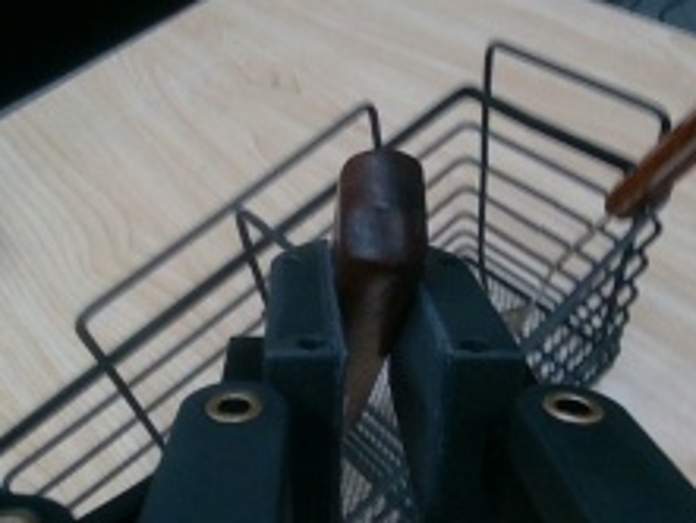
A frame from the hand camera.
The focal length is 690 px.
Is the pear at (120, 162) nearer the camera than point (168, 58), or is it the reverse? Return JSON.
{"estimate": null}
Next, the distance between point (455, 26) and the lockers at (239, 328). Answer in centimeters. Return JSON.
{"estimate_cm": null}
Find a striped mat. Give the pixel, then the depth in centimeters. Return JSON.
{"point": null, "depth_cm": null}
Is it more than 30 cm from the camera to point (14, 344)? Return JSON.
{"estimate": true}
